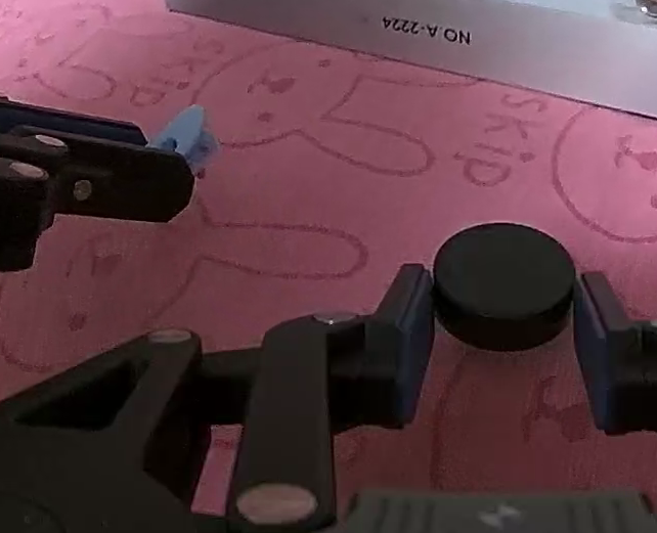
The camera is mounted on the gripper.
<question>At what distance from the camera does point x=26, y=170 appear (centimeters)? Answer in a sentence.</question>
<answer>I'd say 13.3cm.</answer>
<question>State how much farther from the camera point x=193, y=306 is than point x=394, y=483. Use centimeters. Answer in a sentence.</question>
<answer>Point x=193, y=306 is 4.6cm farther back.</answer>
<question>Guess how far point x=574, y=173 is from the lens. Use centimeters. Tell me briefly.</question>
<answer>Roughly 23.2cm.</answer>
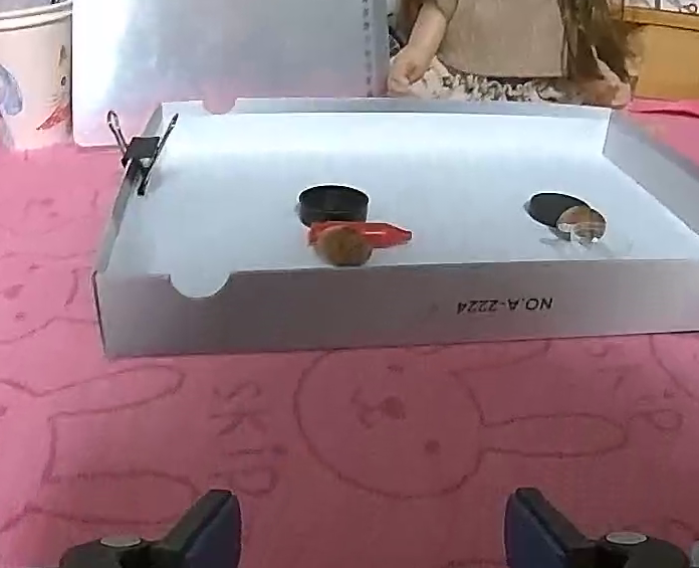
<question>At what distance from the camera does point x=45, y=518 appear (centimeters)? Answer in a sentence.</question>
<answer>I'd say 19.6cm.</answer>
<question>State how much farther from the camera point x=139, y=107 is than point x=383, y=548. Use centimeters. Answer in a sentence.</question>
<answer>Point x=139, y=107 is 28.8cm farther back.</answer>
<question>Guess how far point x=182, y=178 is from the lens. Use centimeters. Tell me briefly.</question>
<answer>Roughly 40.9cm.</answer>
